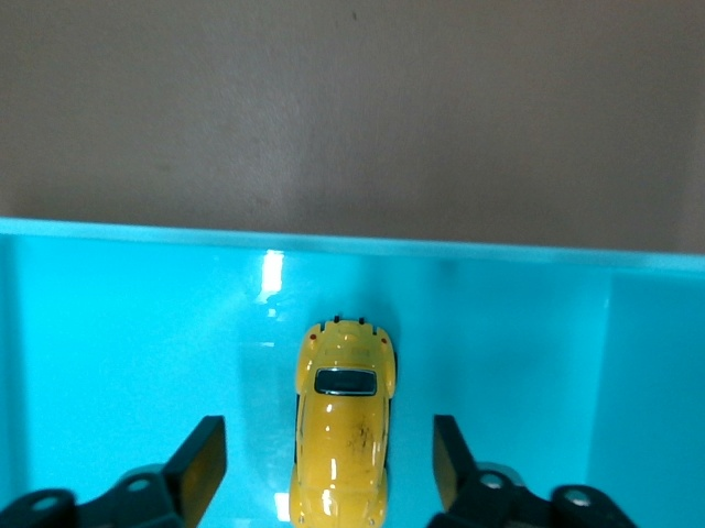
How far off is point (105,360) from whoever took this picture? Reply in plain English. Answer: The camera sees point (105,360) at a depth of 20.4 centimetres.
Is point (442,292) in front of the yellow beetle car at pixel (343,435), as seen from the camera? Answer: no
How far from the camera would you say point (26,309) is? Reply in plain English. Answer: The z-distance from the camera to point (26,309) is 19.8 centimetres.
